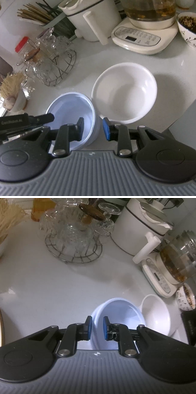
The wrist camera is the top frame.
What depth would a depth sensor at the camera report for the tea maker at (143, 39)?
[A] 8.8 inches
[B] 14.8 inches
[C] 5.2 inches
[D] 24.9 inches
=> A
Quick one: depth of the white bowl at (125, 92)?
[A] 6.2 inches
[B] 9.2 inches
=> B
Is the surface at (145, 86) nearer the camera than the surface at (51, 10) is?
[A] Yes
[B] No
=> A
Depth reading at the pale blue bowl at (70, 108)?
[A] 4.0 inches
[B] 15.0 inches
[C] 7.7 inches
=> C
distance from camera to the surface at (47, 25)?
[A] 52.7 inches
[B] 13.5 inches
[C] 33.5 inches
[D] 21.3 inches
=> B
